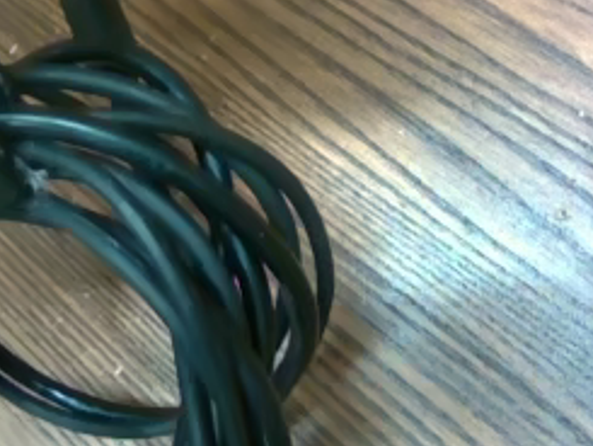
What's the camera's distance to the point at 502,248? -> That's 188 mm.
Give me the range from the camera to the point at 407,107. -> Around 197 mm.
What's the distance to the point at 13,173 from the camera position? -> It's 114 mm away.
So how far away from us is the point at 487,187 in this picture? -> About 191 mm.
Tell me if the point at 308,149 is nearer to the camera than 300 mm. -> Yep
